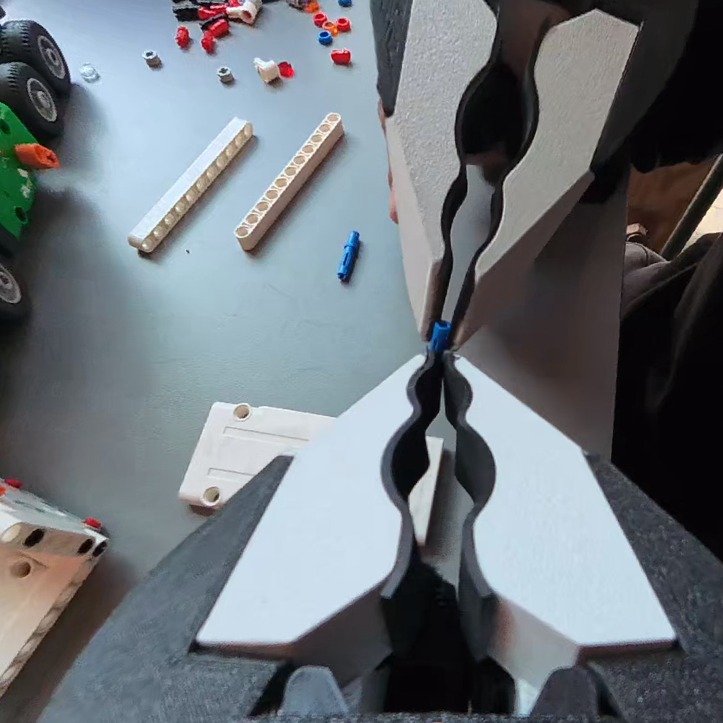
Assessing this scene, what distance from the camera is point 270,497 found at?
0.292ft

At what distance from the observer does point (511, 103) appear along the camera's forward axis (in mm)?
183

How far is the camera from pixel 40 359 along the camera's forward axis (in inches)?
9.01

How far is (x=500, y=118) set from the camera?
0.19 m

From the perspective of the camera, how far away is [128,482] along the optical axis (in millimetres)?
196

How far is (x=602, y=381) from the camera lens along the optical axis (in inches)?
7.26

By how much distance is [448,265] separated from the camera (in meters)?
0.15

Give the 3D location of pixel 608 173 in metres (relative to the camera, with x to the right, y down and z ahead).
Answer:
(0.121, -0.088, 0.229)

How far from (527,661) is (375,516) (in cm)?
3.2

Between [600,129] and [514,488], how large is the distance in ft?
0.36

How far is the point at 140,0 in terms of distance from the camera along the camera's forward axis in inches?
13.76

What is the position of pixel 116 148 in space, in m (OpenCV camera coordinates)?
(-0.115, -0.102, 0.287)

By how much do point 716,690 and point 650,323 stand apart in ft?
0.88

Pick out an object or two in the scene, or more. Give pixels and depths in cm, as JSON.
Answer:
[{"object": "flat white panel", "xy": [253, 437], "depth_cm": 18.9}, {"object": "table", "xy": [145, 336], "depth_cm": 22.8}, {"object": "small blue pin", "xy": [438, 336], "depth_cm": 14.7}, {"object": "loose blue pin", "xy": [348, 255], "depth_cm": 22.7}]
